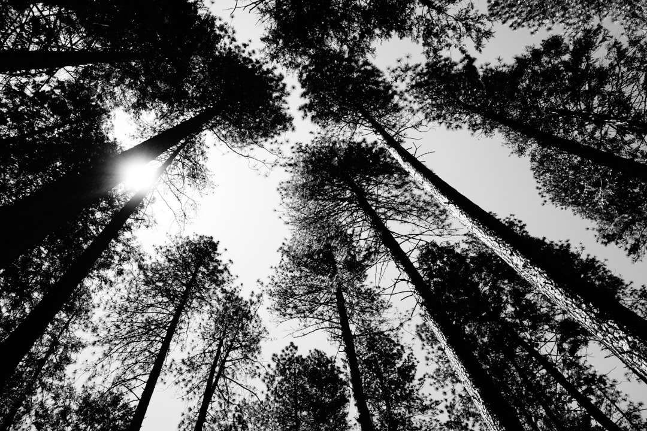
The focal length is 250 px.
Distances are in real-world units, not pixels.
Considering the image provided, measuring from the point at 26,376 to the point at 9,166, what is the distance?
759 centimetres

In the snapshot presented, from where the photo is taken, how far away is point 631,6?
23.1 feet

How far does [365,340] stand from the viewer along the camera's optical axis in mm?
10938

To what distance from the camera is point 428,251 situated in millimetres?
10312

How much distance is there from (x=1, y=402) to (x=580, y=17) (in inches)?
858

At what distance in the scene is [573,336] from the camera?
931 cm

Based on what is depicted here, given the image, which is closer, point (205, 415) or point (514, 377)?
point (205, 415)

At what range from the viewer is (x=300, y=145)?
32.6ft

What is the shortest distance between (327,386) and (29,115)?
14.8 metres

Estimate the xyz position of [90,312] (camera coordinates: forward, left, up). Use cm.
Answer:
(946, 873, -364)

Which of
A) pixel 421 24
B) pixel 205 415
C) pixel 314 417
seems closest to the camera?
pixel 421 24

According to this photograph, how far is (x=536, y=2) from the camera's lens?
26.0 ft

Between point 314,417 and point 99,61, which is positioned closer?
point 99,61

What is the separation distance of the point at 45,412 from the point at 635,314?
15.8 meters

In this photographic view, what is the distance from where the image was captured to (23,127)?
655 cm

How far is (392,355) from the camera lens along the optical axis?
39.7ft

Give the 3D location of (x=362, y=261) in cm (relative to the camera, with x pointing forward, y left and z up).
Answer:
(766, -119, -141)

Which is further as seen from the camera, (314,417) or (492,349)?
(314,417)

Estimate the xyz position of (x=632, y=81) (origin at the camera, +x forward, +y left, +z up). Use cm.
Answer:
(692, -847, 366)

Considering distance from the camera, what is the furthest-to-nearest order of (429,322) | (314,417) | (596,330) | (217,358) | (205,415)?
(314,417), (217,358), (205,415), (429,322), (596,330)

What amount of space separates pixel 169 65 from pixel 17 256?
24.0 ft

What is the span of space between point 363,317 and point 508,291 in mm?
6074

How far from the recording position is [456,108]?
1018 centimetres
